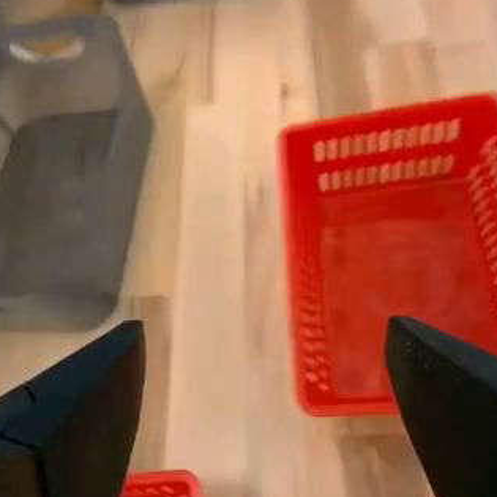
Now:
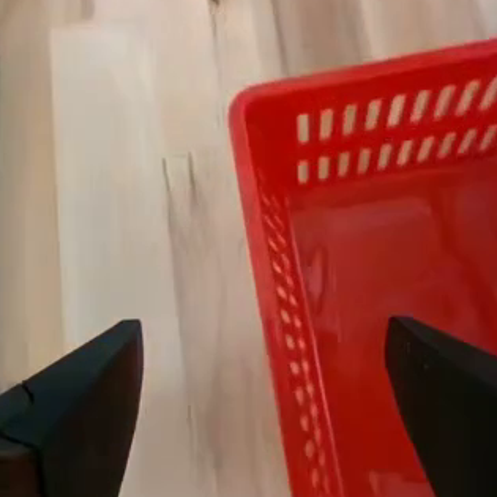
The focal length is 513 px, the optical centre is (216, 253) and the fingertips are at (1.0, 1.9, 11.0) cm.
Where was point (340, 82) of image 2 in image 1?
[338, 123]
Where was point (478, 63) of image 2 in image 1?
[416, 115]
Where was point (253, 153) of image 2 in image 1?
[289, 167]
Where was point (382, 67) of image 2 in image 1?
[361, 115]
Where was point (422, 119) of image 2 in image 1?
[390, 148]
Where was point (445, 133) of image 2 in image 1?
[407, 160]
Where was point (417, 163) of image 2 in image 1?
[394, 179]
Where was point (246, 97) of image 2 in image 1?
[286, 130]
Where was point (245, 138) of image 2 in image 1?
[284, 157]
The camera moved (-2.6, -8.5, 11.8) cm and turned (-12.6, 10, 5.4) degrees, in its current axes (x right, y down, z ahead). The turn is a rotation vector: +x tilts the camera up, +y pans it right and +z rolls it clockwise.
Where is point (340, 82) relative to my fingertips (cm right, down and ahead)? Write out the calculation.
In image 1: (338, 123)
Lens distortion: small
Without the rotation = (338, 123) rotated by (12.6, -10, -5.4) degrees = (234, -9)
Disparity in x = 234 - 340 = -106 px
Pixels from centre = 234 - 216 = 18 px
Depth = (focal length * move right - pixels from centre * move ahead) / disparity = (513 * (-2.6) - 18 * 11.8) / (-106) = (-1333.8 - 212.4) / (-106) = -1546.2 / (-106) = 14.6 cm
Right of the camera = (x - centre x) * depth / focal length = (340 - 216) * 14.6 / 513 = 3.5 cm
Down from the camera = (y - centre y) * depth / focal length = (82 - 253) * 14.6 / 513 = -4.9 cm
Offset = (right, down, depth) - fingertips = (3.5, -4.9, 14.6) - (1.0, 1.9, 11.0) = (2.5, -6.8, 3.6) cm
If I closed now, would that point be between the fingertips? no
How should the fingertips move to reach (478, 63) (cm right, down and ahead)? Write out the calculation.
In image 1: (416, 115)
Lens distortion: small
Without the rotation = (416, 115) rotated by (12.6, -10, -5.4) degrees = (312, -20)
Disparity in x = 312 - 478 = -166 px
Pixels from centre = 312 - 216 = 96 px
Depth = (focal length * move right - pixels from centre * move ahead) / disparity = (513 * (-2.6) - 96 * 11.8) / (-166) = (-1333.8 - 1132.8) / (-166) = -2466.6 / (-166) = 14.9 cm
Right of the camera = (x - centre x) * depth / focal length = (478 - 216) * 14.9 / 513 = 7.6 cm
Down from the camera = (y - centre y) * depth / focal length = (63 - 253) * 14.9 / 513 = -5.5 cm
Offset = (right, down, depth) - fingertips = (7.6, -5.5, 14.9) - (1.0, 1.9, 11.0) = (6.6, -7.4, 3.9) cm
If I closed now, would that point be between the fingertips? no
